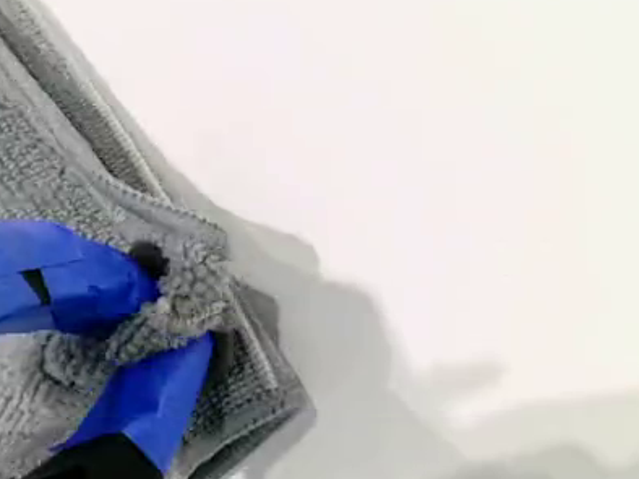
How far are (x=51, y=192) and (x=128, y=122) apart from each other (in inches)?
0.97

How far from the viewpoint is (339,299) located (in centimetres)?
15.0

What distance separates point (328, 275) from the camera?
15.0 centimetres

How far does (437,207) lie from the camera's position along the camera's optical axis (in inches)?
5.43

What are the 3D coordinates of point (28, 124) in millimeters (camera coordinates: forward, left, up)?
(157, 64, 25)

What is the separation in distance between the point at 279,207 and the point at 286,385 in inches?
1.50

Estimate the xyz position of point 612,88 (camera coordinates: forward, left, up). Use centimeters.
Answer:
(12.2, -4.6, 2.4)

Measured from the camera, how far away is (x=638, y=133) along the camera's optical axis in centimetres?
12.2

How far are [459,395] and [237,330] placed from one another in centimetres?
4.6

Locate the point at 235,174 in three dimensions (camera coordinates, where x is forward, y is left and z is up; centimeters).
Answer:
(15.5, 1.8, 1.4)

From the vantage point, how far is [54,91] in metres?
0.16

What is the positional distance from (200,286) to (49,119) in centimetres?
5.3

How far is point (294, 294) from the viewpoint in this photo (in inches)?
6.07

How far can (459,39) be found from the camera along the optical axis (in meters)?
0.13

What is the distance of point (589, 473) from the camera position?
13.6cm

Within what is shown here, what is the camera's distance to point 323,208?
0.15 meters

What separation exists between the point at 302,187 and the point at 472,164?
0.03m

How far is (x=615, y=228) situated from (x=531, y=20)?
0.121ft
